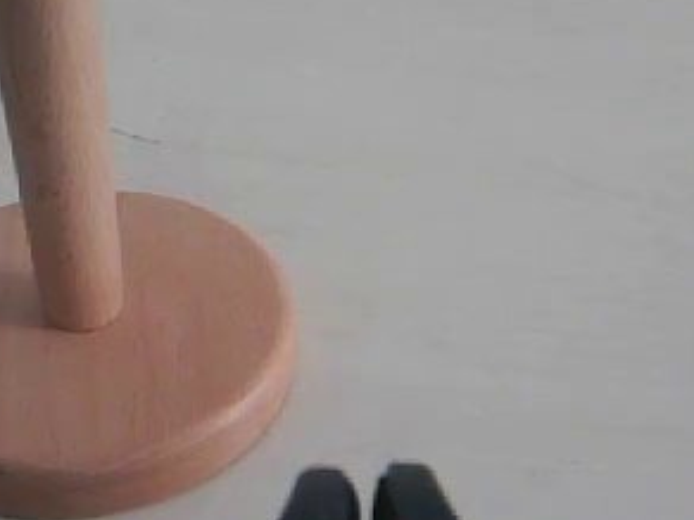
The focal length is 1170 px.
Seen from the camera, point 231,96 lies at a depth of 50.1cm.
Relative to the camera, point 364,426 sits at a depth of 35.4cm.
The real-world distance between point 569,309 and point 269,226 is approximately 11.3cm.
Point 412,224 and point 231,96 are 11.5cm apart.
